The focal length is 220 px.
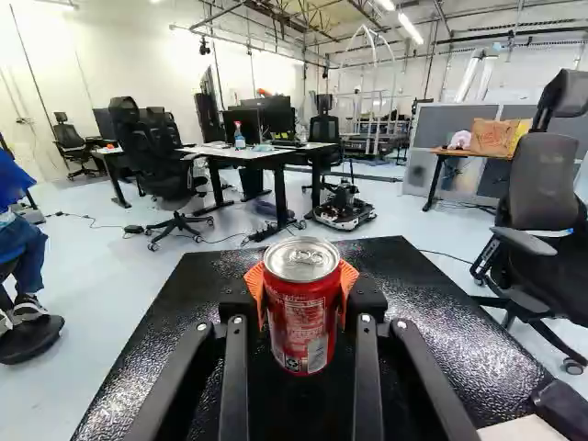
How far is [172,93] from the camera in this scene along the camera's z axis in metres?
5.053

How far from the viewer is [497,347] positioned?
0.248 metres

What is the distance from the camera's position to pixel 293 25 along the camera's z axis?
19.782 feet

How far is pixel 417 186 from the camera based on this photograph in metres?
3.295

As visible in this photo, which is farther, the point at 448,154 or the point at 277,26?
the point at 277,26

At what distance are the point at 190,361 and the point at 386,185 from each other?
4.174 m

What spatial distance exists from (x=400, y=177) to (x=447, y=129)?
1494mm

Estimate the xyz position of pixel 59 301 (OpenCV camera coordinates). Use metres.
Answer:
(-1.622, 0.480, 1.412)

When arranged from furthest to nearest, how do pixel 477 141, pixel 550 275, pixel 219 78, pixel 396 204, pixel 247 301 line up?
pixel 219 78 → pixel 396 204 → pixel 477 141 → pixel 550 275 → pixel 247 301

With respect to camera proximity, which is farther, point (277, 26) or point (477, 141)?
point (277, 26)

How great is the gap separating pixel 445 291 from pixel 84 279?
2279mm

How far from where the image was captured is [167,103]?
16.633 ft

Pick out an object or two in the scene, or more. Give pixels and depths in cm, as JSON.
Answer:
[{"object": "spray bottle", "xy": [240, 137], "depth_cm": 199.2}, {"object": "desk", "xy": [276, 156], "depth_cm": 184.7}, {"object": "red soda can", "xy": [303, 317], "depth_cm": 14.9}]

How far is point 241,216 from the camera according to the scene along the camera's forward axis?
264.4 cm

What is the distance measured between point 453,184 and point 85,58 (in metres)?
6.701

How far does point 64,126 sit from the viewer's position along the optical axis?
418.8cm

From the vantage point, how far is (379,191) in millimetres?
3552

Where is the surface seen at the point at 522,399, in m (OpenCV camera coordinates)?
(0.208, 0.161, 0.198)
